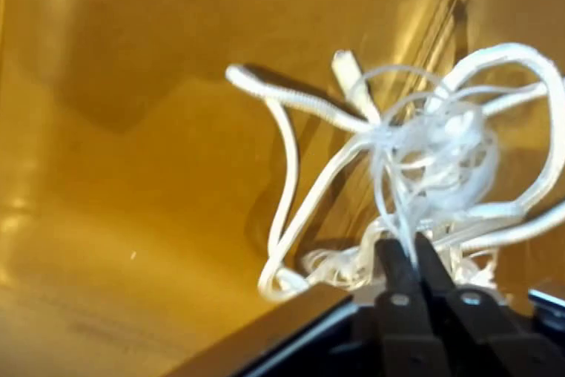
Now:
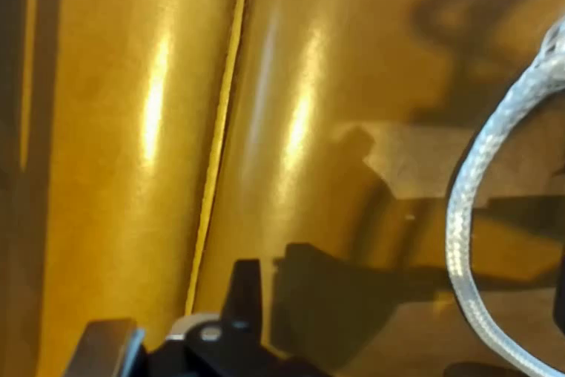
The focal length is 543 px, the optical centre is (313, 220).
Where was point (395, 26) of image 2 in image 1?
out of view
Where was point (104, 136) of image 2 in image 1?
out of view
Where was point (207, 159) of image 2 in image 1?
out of view
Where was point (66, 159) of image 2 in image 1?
out of view
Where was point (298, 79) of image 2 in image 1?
out of view
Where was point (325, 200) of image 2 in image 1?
out of view
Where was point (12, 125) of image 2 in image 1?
out of view
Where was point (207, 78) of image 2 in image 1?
out of view
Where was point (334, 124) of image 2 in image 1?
out of view
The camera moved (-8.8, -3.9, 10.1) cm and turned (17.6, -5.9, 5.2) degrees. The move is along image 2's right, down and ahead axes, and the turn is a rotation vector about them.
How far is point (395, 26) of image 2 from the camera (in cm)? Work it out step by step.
Match in image 1: out of view, so can't triangulate
Depth by eye ≈ 18.9 cm
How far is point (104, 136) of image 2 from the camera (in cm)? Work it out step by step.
Match in image 1: out of view, so can't triangulate
Depth by eye ≈ 21.2 cm
